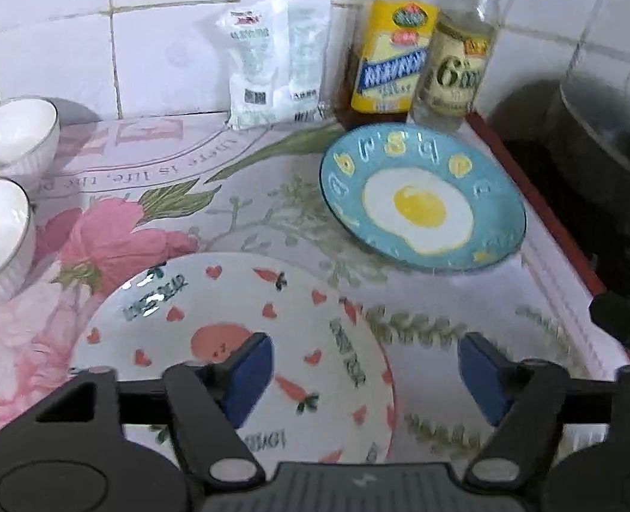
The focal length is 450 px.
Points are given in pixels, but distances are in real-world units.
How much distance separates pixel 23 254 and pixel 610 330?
0.375m

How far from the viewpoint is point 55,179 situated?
391mm

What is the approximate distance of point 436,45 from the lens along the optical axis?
446 millimetres

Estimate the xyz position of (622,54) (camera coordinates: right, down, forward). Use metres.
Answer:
(0.484, -0.321, 0.535)

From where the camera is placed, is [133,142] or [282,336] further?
[133,142]

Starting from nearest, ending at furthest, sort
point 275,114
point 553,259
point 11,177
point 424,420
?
point 424,420
point 11,177
point 553,259
point 275,114

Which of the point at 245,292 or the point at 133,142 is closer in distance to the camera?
the point at 245,292

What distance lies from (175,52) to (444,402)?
42.2 centimetres

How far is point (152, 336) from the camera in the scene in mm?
283

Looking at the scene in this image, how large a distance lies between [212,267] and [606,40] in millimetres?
635

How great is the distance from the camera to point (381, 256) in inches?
15.07

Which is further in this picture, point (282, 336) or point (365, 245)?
point (365, 245)

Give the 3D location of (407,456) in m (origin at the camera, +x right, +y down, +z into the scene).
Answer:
(0.059, 0.135, 0.274)

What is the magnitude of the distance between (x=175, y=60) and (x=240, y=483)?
1.529 ft

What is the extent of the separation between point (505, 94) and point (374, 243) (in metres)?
0.361

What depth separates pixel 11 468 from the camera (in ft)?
0.180

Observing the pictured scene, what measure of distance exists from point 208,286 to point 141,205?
5.28 inches

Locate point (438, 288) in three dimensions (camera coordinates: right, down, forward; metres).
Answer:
(0.104, 0.028, 0.369)

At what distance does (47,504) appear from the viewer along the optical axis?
0.049m

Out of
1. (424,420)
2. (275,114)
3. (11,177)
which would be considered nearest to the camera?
(424,420)

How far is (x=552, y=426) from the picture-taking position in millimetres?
70

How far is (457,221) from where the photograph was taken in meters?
0.415

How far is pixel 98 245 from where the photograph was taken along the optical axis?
1.152 ft
